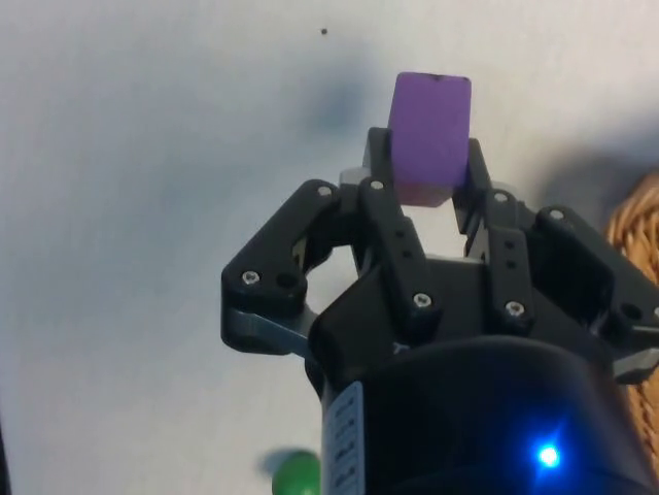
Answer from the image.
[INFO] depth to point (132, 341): 40.5cm
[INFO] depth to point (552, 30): 29.0cm
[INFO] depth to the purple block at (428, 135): 20.6cm
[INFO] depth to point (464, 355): 11.7cm
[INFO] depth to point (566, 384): 11.3cm
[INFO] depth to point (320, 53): 29.4cm
